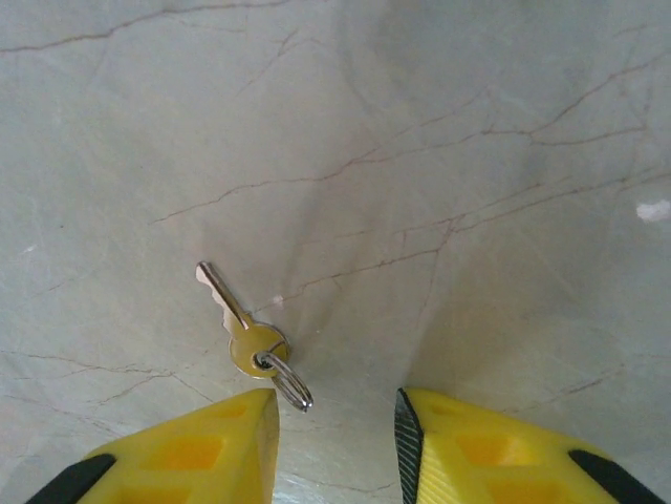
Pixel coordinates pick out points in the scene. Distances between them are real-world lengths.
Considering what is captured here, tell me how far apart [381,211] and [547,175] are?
26mm

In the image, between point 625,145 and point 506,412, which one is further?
point 506,412

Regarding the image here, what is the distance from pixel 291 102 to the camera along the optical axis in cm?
6.7

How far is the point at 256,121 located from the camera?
0.232ft

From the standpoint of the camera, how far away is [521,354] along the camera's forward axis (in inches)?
3.05

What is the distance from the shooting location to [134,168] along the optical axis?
83 millimetres

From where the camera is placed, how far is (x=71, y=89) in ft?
0.257

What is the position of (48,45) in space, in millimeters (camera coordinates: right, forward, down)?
(-52, 75, -38)

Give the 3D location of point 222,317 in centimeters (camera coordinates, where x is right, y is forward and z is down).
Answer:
(-2.5, 9.6, 1.5)

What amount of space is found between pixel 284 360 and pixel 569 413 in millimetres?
60

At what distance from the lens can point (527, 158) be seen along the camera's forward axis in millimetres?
61

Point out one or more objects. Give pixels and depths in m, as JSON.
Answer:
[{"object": "key", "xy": [243, 334], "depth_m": 0.095}]

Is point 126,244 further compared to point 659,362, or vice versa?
point 126,244

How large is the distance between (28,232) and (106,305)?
0.084 feet

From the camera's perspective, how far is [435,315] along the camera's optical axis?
79 millimetres

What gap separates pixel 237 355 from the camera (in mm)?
99
